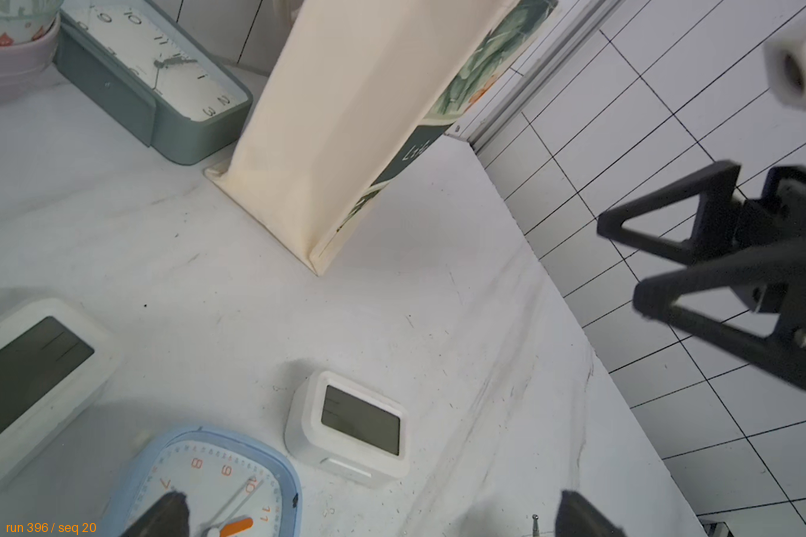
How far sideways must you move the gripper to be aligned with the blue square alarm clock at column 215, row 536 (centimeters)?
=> Left: 7 cm.
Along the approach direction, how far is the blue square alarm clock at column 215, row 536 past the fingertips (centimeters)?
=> Approx. 6 cm.
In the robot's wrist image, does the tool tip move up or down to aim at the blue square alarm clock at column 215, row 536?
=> Down.
